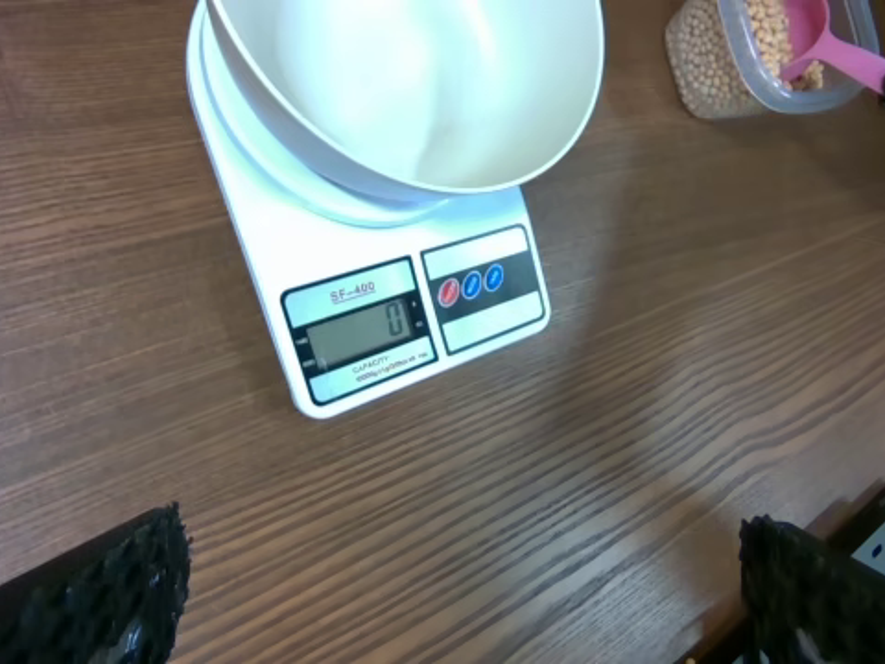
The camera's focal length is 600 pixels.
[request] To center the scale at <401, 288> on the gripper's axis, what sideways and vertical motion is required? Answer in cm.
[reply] left by 3.8, then down by 3.7
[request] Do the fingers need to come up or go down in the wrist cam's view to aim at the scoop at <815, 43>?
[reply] up
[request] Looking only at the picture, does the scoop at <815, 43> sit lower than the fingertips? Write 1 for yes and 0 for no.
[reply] 0
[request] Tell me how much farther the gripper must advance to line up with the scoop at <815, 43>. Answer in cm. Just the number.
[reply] 36.0
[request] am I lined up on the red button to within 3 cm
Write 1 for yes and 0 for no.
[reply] 0
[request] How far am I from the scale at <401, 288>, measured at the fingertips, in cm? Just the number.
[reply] 20.8
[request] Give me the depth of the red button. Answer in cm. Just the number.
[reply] 30.7
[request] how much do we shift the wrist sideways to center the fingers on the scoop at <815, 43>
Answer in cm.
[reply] right by 22.0
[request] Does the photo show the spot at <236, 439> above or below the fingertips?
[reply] above
